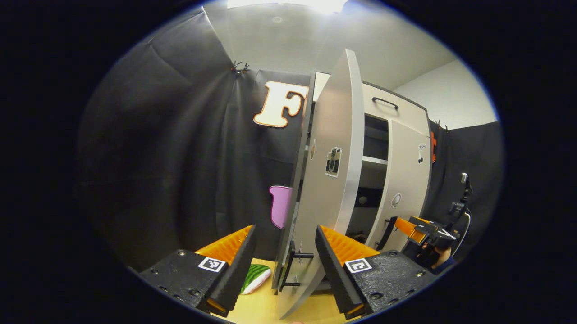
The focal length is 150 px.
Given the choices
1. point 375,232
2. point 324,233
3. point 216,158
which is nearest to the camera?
point 324,233

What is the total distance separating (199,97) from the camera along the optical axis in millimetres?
405

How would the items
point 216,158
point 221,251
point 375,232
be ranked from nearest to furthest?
point 221,251 → point 375,232 → point 216,158

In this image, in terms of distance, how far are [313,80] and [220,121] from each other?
1.463 ft

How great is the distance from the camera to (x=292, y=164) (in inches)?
26.45

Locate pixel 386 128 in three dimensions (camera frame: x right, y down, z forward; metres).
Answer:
(0.366, -0.152, 0.430)

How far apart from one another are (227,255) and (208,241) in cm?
58.4

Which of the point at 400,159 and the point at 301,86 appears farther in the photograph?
the point at 301,86

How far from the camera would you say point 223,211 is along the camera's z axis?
0.589 meters

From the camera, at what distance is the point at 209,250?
0.077 m

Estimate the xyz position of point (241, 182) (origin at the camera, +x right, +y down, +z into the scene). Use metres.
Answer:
(-0.224, 0.098, 0.657)

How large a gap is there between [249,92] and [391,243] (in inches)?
40.30

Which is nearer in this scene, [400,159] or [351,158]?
[351,158]

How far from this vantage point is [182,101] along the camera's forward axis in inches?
12.89

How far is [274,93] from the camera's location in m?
0.685

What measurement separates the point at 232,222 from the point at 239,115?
620 mm

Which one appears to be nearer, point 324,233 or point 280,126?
point 324,233

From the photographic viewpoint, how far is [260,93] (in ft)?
2.263

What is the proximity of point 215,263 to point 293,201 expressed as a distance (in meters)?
0.287

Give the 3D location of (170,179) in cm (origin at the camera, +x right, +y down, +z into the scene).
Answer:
(-35.3, 5.2, 32.2)

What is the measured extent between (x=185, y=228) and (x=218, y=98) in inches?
24.88

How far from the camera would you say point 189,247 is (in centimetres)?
35.6

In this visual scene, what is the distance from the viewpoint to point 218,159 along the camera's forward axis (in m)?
0.584
